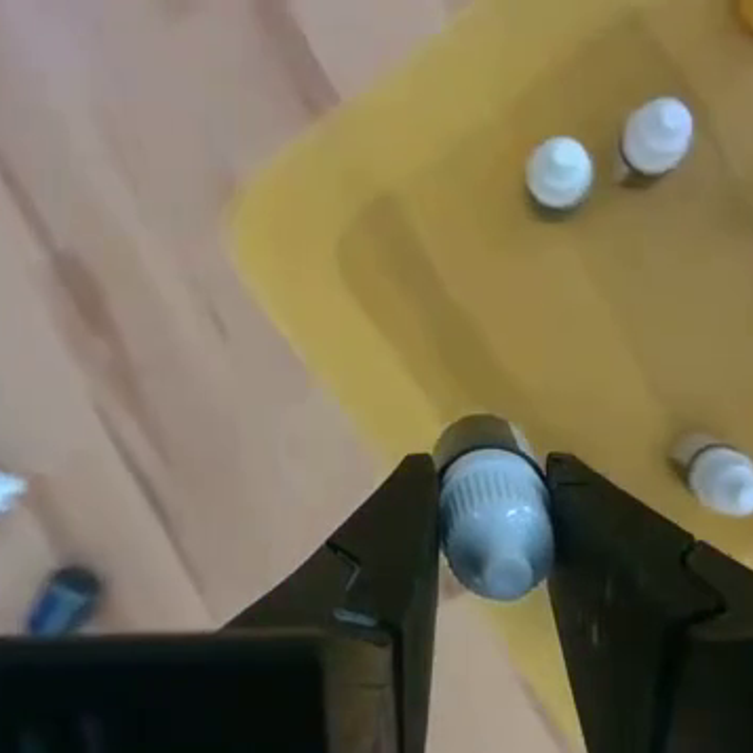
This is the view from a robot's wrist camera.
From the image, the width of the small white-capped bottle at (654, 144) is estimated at 2 centimetres.
